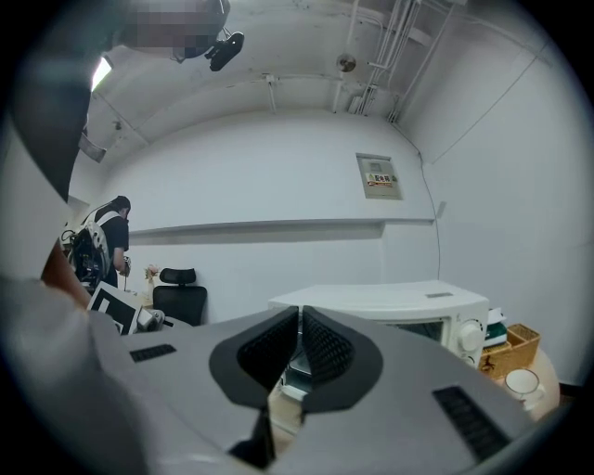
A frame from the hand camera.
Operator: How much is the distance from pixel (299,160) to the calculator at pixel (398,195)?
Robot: No calculator in this image.
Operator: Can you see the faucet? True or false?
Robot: False.
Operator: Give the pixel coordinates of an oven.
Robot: (391,301)
